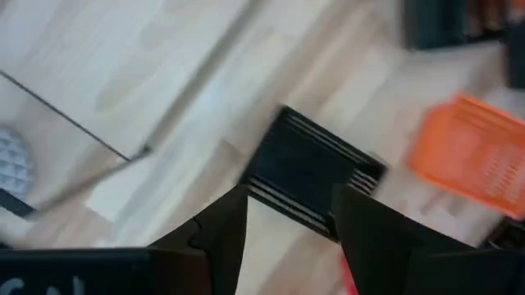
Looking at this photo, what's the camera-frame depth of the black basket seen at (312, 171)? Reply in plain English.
The black basket appears at a camera distance of 13.2 inches.
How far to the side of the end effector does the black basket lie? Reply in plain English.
The TCP must translate sideways to align with the black basket, by 1.9 inches to the right.
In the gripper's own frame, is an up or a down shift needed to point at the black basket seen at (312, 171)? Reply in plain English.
In the tool frame, pointing straight at the black basket seen at (312, 171) requires the gripper to move down.
